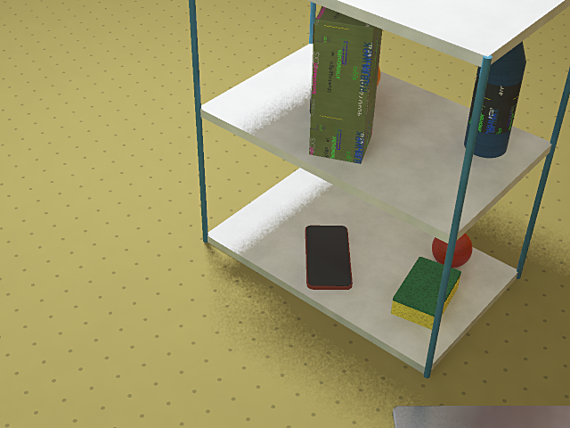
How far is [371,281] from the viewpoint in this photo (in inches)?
52.80

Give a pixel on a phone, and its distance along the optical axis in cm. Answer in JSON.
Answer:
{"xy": [328, 258], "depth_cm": 136.9}

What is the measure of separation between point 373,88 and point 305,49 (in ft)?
0.99

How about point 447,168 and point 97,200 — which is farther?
point 97,200

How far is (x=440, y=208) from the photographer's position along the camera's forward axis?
108.8cm

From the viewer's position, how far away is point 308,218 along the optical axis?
145.9 centimetres

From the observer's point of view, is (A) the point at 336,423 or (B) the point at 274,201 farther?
(B) the point at 274,201

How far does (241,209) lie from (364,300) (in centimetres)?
29.5

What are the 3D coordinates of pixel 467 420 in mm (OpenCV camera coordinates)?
(246, 278, 1141)

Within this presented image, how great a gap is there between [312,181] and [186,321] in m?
0.39

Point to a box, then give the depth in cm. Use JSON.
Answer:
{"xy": [343, 86], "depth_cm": 109.0}

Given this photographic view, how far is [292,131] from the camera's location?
1217 mm

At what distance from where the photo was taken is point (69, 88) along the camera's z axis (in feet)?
5.90

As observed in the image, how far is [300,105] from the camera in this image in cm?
127.0

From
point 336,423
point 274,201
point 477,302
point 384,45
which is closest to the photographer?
point 336,423

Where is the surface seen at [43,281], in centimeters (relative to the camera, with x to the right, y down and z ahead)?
(-38.6, 10.7, 134.9)

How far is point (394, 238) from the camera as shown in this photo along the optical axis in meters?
1.42

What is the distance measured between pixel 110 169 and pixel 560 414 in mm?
894

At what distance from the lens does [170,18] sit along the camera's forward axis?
2054mm
